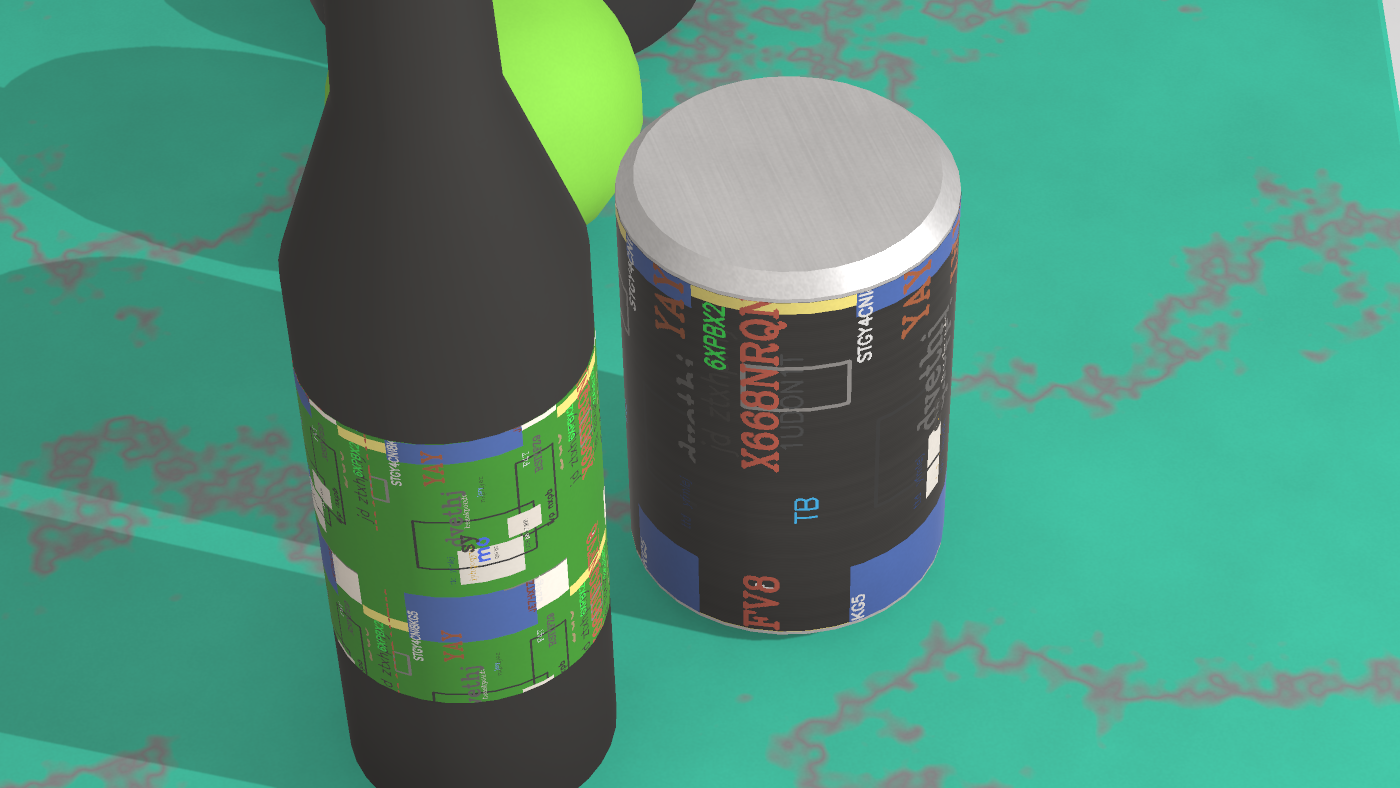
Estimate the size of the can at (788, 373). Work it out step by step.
Actual span ≈ 12.6 cm
Endpoints: (788, 76), (788, 633)
Span in pixels = 633 - 76 = 557 px
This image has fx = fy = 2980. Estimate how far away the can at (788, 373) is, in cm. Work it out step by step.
Distance from the camera = focal length * actual span / span in pixels = 2980 * 12.6 / 557 = 67.4 cm
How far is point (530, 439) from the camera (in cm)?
57.6
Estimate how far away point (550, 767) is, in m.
0.643
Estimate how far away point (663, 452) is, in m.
0.659
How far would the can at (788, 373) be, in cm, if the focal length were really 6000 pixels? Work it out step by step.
Distance from the camera = focal length * actual span / span in pixels = 6000 * 12.6 / 557 = 135.7 cm
